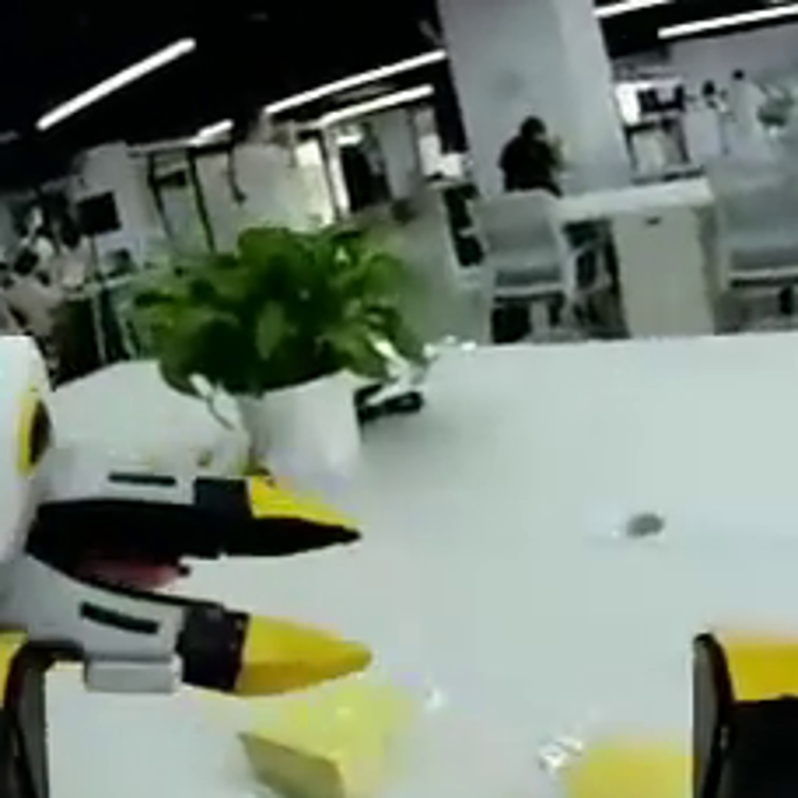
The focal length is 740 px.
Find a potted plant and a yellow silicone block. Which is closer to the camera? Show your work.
Potted plant: pixel (288, 316), depth ≈ 84.6 cm
Yellow silicone block: pixel (624, 789), depth ≈ 30.1 cm
Compare the depths: 30.1 < 84.6
Answer: yellow silicone block
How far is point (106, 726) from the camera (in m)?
0.486
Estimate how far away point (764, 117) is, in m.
5.068
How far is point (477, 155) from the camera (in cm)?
559.5
